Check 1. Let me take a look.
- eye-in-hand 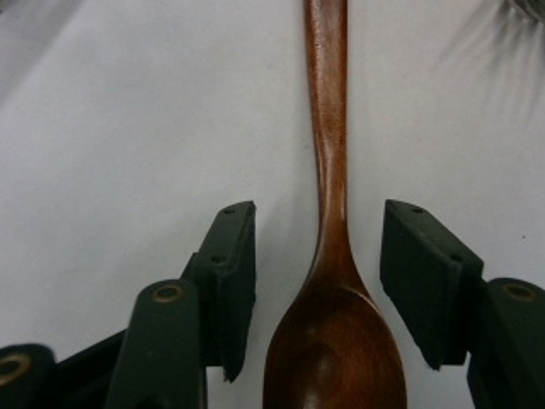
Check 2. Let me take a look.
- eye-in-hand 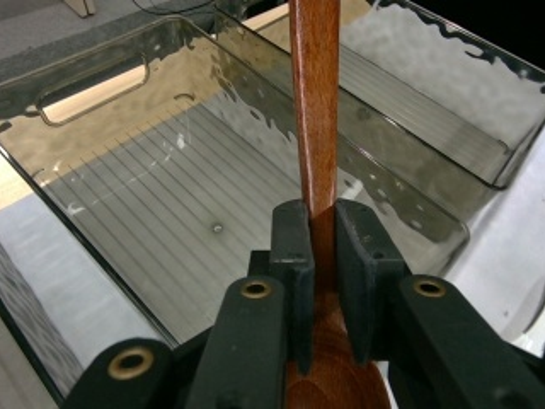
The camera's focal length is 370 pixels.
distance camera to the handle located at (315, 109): 3.7 in.
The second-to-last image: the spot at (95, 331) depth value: 4.7 in.
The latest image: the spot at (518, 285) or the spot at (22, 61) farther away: The spot at (22, 61).
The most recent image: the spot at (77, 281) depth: 9.6 in.
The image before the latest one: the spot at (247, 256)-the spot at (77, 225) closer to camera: The spot at (247, 256).
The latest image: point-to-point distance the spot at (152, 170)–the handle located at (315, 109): 8.9 in.
